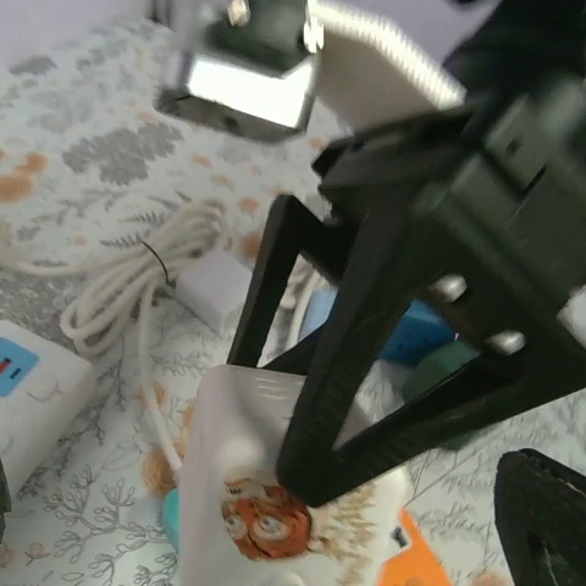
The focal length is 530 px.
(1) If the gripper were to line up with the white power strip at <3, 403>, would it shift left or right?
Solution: left
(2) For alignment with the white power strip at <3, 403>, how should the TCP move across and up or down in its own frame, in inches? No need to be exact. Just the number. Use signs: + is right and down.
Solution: -6, 5
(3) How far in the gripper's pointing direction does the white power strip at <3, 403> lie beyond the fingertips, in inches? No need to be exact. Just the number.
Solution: 7
